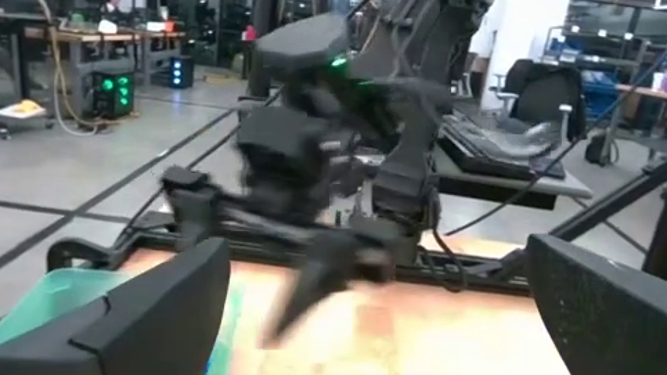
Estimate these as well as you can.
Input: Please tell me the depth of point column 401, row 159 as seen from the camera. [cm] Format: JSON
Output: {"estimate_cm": 58.9}
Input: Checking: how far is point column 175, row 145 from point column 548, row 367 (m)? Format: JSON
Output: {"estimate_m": 3.763}
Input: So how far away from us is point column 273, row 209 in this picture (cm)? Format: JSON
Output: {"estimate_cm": 31.9}
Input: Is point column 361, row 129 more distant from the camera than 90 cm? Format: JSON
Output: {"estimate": false}
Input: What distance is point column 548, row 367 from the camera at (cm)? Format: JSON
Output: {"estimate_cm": 49.2}
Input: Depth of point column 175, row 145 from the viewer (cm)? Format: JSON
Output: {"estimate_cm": 385.3}
